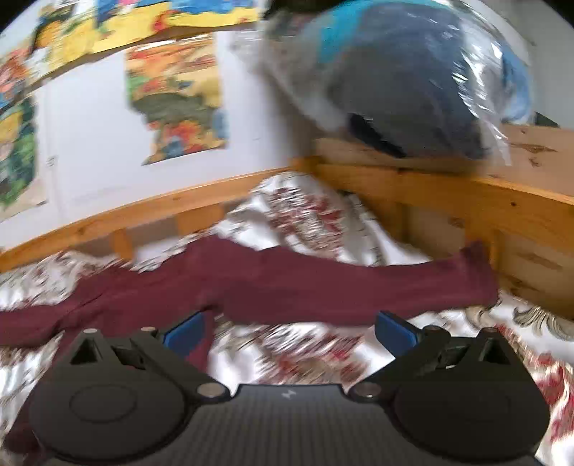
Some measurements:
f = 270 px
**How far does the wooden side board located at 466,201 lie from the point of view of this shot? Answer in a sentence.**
From where the picture was taken, the wooden side board located at 466,201 is about 28.1 cm away.

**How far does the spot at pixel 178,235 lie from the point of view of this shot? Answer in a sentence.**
From where the picture was taken, the spot at pixel 178,235 is about 64.5 cm away.

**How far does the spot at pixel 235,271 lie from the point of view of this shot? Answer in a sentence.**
From where the picture was taken, the spot at pixel 235,271 is about 45.1 cm away.

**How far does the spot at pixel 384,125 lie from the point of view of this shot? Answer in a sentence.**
From where the picture was taken, the spot at pixel 384,125 is about 28.4 cm away.

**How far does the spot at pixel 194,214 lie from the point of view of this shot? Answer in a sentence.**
From where the picture was taken, the spot at pixel 194,214 is about 62.3 cm away.

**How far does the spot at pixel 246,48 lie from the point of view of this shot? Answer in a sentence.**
From where the picture was taken, the spot at pixel 246,48 is about 58.6 cm away.

